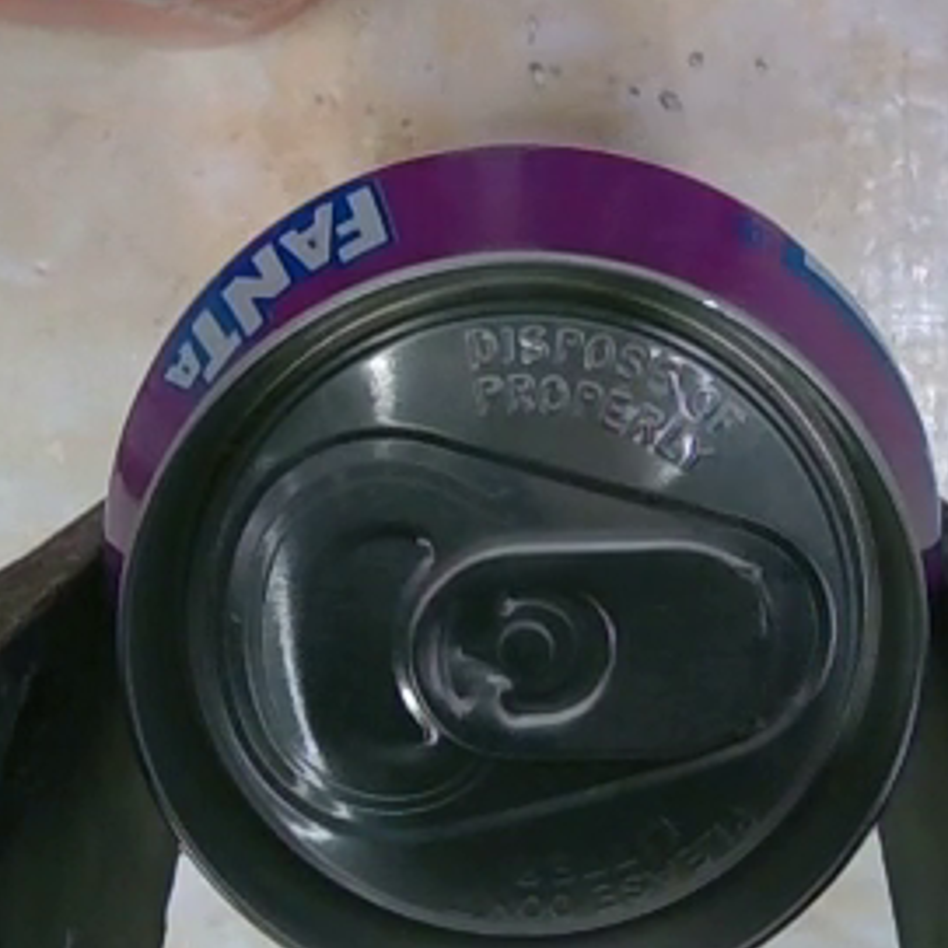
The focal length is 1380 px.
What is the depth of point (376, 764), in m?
0.10
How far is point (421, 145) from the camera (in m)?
0.22
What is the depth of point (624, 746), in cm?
9.5
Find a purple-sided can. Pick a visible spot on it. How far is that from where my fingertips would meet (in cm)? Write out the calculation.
Where the fingertips would meet: at (549, 503), depth ≈ 14.9 cm
Purple-sided can: at (526, 515), depth ≈ 9.4 cm
Ahead = object depth - fingertip depth = 9.4 - 14.9 = -5.5 cm
Right of the fingertips ≈ 0.0 cm
Down from the fingertips ≈ -0.6 cm
Total distance = √(ahead² + right² + down²) = √((-5.5)² + 0.0² + (-0.6)²) = 5.5 cm
